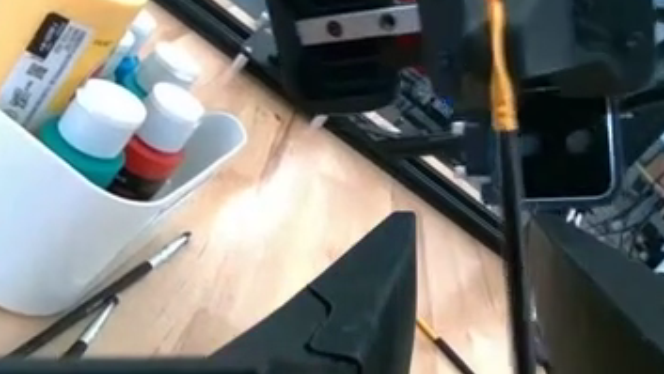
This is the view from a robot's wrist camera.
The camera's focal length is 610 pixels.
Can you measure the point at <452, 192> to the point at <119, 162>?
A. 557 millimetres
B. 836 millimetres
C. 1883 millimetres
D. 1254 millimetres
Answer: A
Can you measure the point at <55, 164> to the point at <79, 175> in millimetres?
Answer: 14 millimetres
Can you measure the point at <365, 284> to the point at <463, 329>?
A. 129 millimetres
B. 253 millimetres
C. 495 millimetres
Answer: C
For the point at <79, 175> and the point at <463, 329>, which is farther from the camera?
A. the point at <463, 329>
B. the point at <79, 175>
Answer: A
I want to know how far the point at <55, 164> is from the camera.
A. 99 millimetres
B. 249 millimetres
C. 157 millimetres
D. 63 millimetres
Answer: B
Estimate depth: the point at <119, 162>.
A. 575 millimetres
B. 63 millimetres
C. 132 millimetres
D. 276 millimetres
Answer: D
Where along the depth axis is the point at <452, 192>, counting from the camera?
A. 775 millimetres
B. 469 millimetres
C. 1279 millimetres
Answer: A
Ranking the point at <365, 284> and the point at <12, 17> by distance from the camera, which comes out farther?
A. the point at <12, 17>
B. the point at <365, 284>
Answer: A
